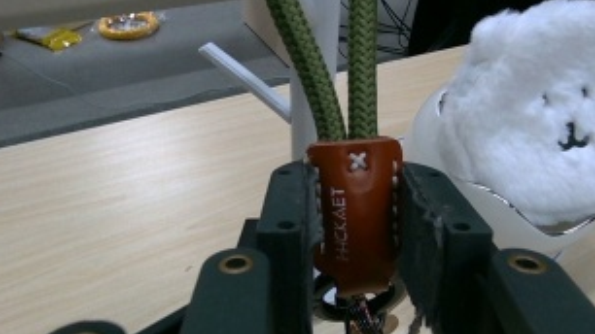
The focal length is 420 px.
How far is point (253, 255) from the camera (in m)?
0.07
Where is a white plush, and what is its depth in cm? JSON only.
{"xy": [564, 68], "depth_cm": 24.0}
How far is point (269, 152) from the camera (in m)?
0.39
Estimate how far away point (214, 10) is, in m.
2.27
